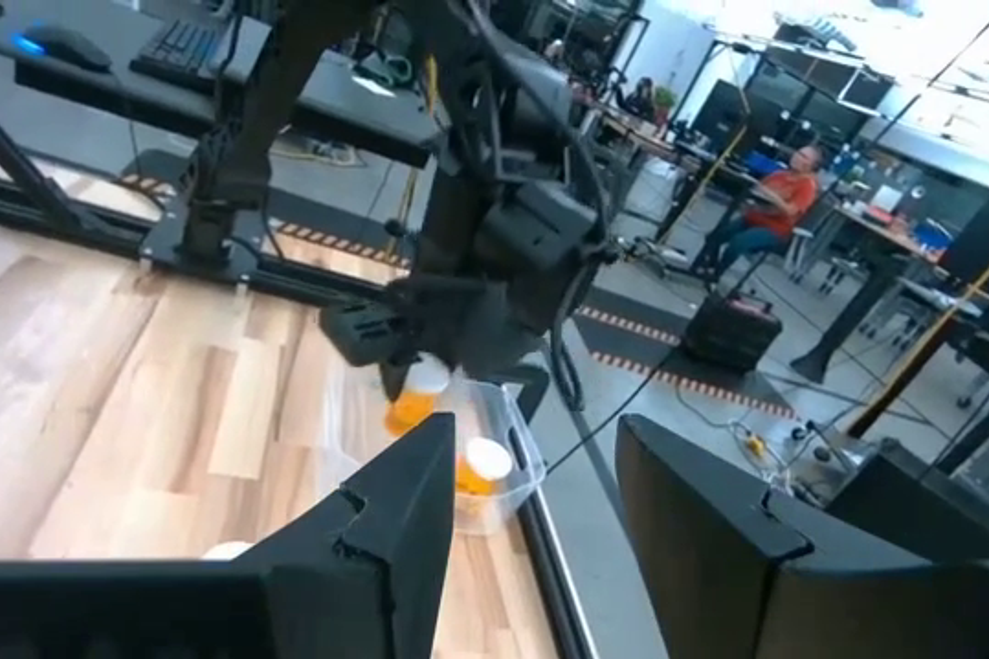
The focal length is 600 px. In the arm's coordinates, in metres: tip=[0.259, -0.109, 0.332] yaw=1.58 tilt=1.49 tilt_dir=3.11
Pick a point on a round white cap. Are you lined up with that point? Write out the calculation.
Round white cap: at (485, 456)
Where the gripper would land, going straight down: below the picture
Error right in the picture ≈ 0.103 m
Error up in the picture ≈ 0.355 m
Picture right, in the arm's axes = (cos(yaw), sin(yaw)) = (cos(1.58), sin(1.58)) = (-0.009, 1.000)
Picture up, in the arm's axes = (-sin(yaw), cos(yaw)) = (-1.000, -0.009)
Move = error right * picture right + error up * picture up = 0.103 * (-0.009, 1.000) + 0.355 * (-1.000, -0.009) = (-0.356, 0.100) m
Goal = tip + move = (0.259, -0.109) + (-0.356, 0.100) = (-0.097, -0.009) m
Length of the move = sqrt((-0.356)^2 + 0.100^2) = 0.370 m
Lined up (within 0.02 m)? 0.370 >= 0.02, so no
